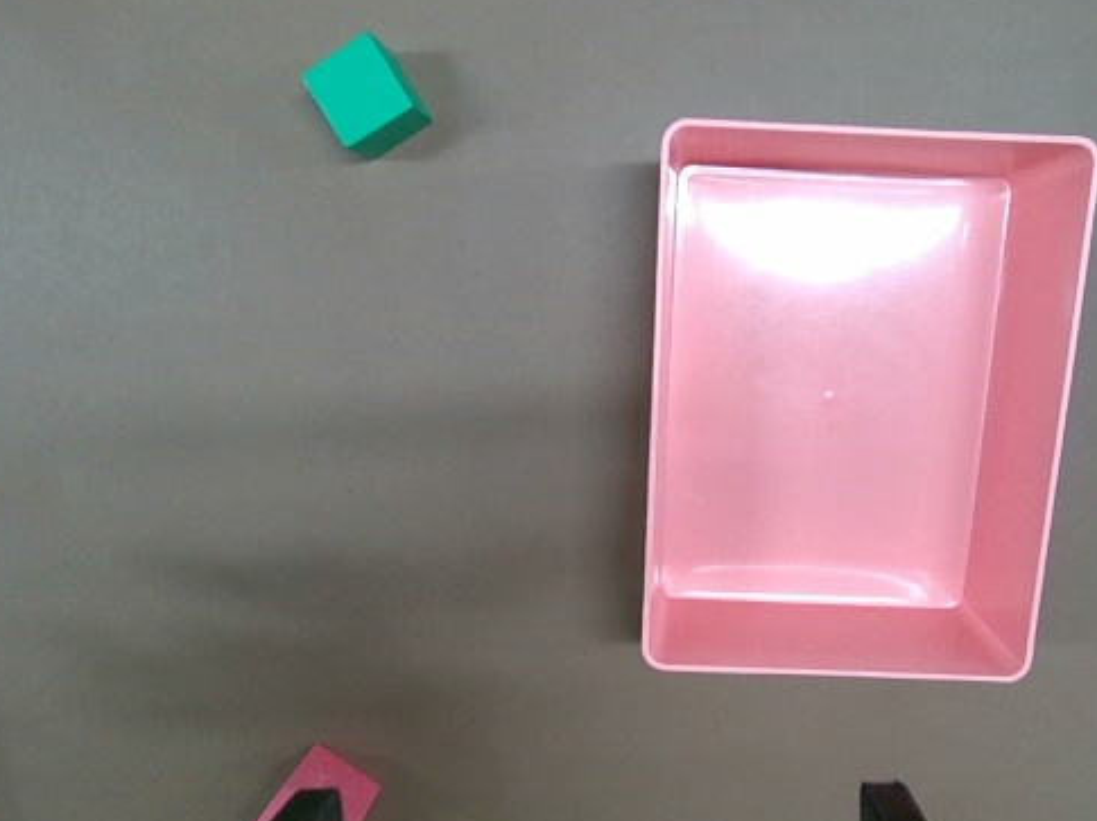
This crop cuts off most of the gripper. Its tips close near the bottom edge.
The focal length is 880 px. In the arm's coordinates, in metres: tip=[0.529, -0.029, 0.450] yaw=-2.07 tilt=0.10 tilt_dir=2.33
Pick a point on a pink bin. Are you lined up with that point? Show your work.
Pink bin: pixel (1055, 405)
Going straight down, the gripper lands at: (654, 457)
Gap right in the image: about 0.236 m
Gap up in the image: about 0.026 m
Image right, in the arm's axes = (cos(yaw), sin(yaw)) = (cos(-2.07), sin(-2.07)) = (-0.479, -0.878)
Image up, in the arm's axes = (-sin(yaw), cos(yaw)) = (0.878, -0.479)
Move = gap right * image right + gap up * image up = 0.236 * (-0.479, -0.878) + 0.026 * (0.878, -0.479) = (-0.090, -0.220) m
Goal = tip + move = (0.529, -0.029) + (-0.090, -0.220) = (0.439, -0.249) m
Length of the move = sqrt((-0.090)^2 + (-0.220)^2) = 0.238 m
Lined up (within 0.02 m)? 0.238 >= 0.02, so no
